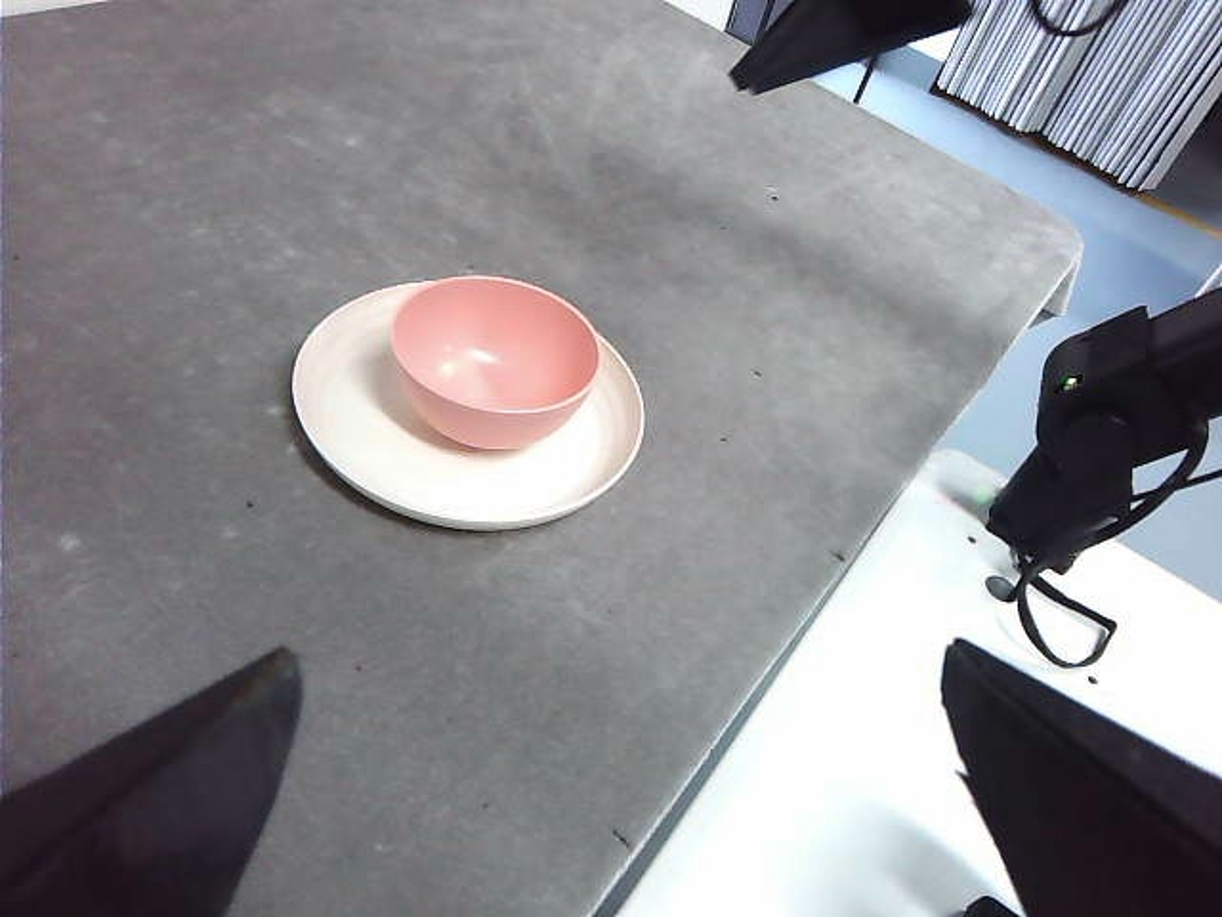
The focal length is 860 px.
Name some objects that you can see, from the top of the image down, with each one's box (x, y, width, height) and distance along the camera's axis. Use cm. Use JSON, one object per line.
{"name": "pink bowl", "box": [391, 277, 209, 172], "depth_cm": 54.8}
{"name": "white plate", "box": [292, 285, 351, 246], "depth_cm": 50.4}

